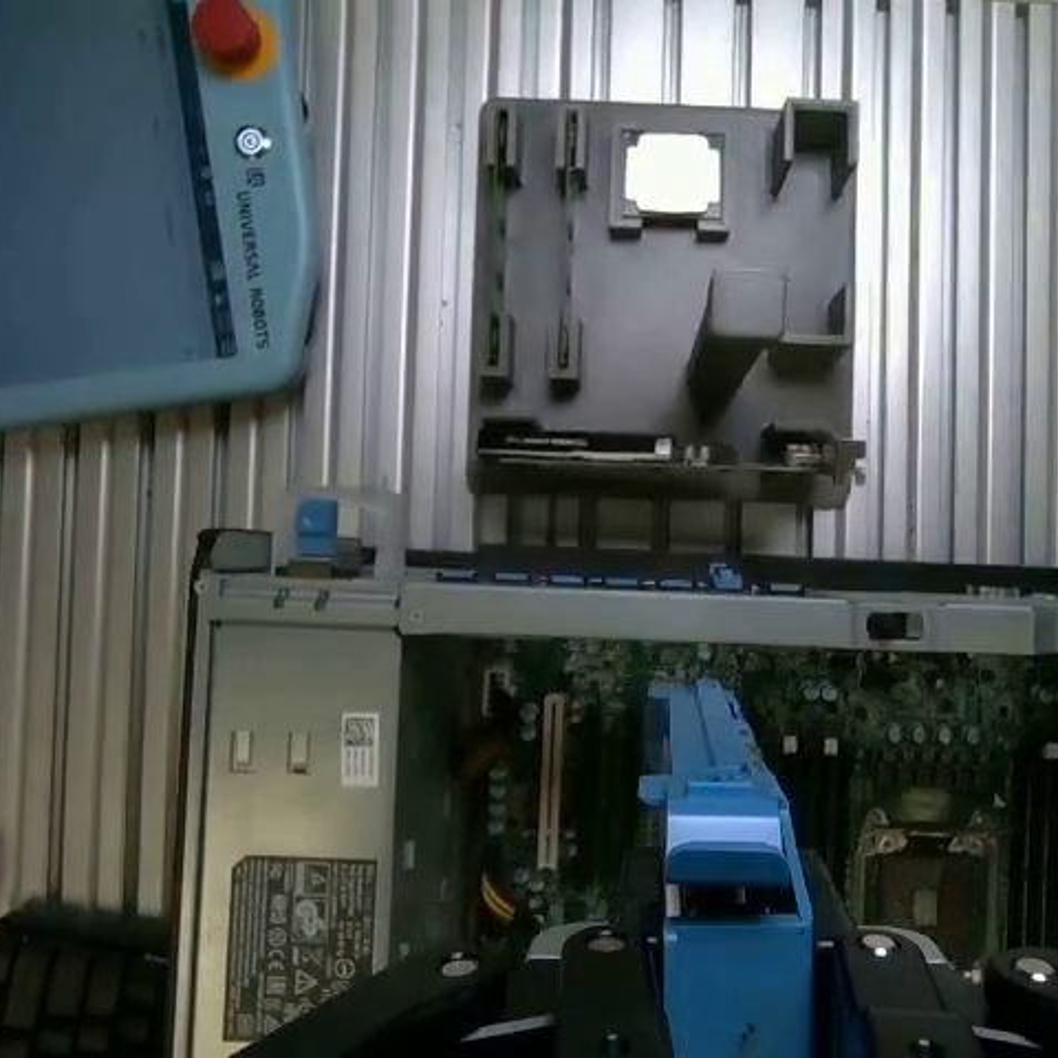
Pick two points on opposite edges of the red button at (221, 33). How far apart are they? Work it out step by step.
Real size ~ 3.0 cm
Opposite edges: (192, 33), (258, 33)
Size in pixels = 258 - 192 = 66 px
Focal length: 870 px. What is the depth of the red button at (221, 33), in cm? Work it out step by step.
Distance from the camera = focal length * real size / size in pixels = 870 * 3.0 / 66 = 39.5 cm
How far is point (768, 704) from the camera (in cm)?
45.4
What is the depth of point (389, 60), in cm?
47.2
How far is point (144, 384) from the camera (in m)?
0.434
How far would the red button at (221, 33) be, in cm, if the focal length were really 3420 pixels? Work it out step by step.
Distance from the camera = focal length * real size / size in pixels = 3420 * 3.0 / 66 = 155.5 cm
